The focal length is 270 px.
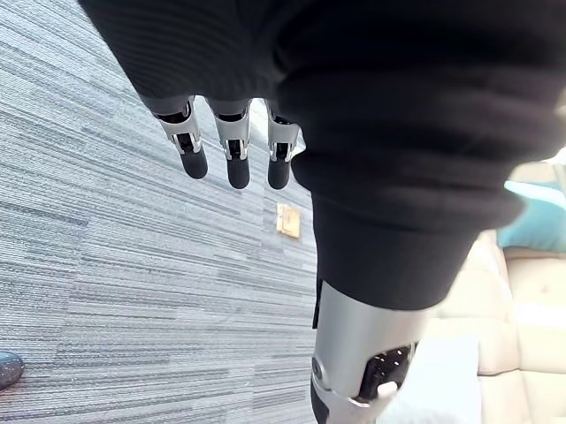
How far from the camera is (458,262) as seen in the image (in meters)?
0.072

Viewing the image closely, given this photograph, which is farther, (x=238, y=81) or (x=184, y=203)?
(x=184, y=203)

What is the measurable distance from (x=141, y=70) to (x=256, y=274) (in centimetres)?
69.3

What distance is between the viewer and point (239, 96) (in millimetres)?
88

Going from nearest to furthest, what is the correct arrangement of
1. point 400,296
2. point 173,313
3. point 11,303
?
point 400,296
point 11,303
point 173,313

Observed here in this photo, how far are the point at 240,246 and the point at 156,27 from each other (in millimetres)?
679

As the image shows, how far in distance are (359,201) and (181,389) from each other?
66.6 centimetres

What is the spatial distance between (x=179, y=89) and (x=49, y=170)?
0.563m

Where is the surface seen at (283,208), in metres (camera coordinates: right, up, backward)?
(-0.023, 0.038, -0.863)

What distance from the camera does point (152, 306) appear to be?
21.86 inches

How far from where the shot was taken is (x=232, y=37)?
0.063 metres

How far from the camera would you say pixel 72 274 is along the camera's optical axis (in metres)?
0.479

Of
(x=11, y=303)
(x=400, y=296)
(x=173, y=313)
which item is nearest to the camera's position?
(x=400, y=296)

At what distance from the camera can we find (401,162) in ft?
0.183

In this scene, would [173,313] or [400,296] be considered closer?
[400,296]

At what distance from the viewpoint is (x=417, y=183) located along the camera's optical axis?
0.187ft

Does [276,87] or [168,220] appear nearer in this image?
[276,87]

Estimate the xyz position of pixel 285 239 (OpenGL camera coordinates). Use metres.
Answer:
(-0.017, -0.063, -0.840)

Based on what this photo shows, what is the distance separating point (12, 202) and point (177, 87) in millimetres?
557

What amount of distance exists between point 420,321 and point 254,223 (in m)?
0.711

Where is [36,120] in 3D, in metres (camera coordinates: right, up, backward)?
(-0.459, 0.180, -0.483)

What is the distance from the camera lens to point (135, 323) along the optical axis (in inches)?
20.89

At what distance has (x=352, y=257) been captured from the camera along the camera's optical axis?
0.070 m
